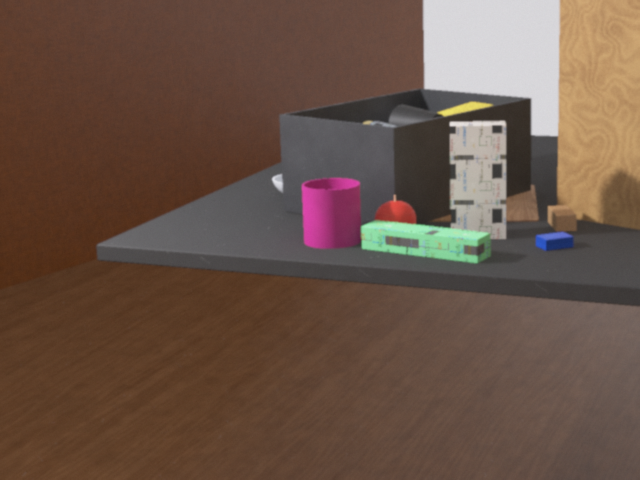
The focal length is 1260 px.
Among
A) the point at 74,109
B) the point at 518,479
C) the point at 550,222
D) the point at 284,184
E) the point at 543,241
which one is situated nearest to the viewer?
the point at 543,241

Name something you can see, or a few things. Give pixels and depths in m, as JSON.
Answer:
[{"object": "box", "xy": [426, 241], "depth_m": 1.887}]

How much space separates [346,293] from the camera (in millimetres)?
4911

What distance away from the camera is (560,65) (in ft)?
6.734

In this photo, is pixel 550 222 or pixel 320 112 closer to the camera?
pixel 550 222

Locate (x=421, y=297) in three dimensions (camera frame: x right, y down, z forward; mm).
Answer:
(389, 220, 4825)

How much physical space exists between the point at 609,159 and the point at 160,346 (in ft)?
8.583

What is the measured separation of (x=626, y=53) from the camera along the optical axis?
1.961 meters

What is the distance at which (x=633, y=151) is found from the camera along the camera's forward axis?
1.987 meters

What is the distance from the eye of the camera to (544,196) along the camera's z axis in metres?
2.263

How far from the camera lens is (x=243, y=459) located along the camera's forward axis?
3439mm

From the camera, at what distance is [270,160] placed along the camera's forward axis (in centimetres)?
644.8

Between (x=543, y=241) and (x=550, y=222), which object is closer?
(x=543, y=241)

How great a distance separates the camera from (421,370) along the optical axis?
4.057 metres

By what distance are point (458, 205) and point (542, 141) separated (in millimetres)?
883

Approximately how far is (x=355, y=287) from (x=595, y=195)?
2.959 metres

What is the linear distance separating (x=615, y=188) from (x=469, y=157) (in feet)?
0.846

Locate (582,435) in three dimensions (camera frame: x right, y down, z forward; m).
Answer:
(0.733, 0.546, 3.513)
